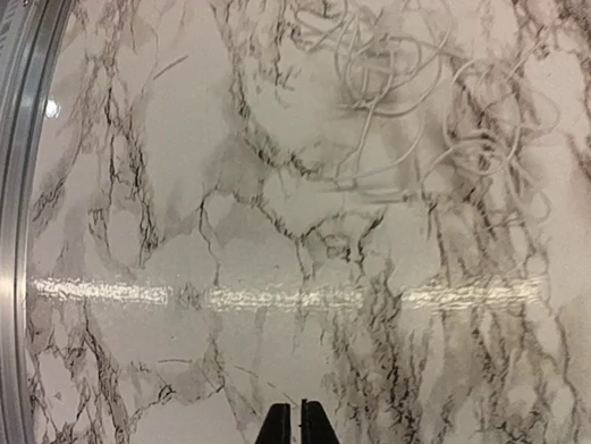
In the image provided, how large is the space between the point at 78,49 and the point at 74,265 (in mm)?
176

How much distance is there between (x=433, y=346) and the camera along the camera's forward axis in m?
0.180

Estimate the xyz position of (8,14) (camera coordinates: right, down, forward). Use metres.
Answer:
(-0.321, -0.233, 0.313)

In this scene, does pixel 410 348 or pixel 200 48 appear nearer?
pixel 410 348

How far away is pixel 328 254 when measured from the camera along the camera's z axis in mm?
199

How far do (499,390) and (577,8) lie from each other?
0.243 m

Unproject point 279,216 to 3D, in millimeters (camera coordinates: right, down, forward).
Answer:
(-8, -3, 207)

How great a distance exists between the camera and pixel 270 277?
20.3 centimetres

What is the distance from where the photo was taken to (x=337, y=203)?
0.661 feet

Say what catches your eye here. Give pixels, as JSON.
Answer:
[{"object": "whitish cables", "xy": [383, 60]}]

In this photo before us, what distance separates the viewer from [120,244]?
0.226 meters

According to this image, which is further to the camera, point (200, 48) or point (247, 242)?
point (200, 48)

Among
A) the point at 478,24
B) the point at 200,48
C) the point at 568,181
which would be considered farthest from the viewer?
the point at 200,48

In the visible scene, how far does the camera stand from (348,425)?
182 millimetres

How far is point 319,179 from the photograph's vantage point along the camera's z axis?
20.5cm

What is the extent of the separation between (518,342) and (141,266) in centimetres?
21.4

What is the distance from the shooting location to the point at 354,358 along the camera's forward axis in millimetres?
188

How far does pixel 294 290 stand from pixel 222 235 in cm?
5.0
